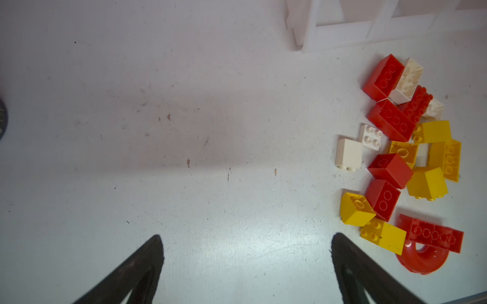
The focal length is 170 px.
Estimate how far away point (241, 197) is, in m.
0.238
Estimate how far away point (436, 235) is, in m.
0.259
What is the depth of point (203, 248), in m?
0.224
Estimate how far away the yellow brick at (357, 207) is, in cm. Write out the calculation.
True span ≈ 4.4 cm
Opposite edges: (355, 225), (360, 195)
Apparent span = √((360 - 355)² + (225 - 195)²) = 30 px
Distance = focal length · true span / apparent span = 170 · 4.4 / 30 = 24.9 cm
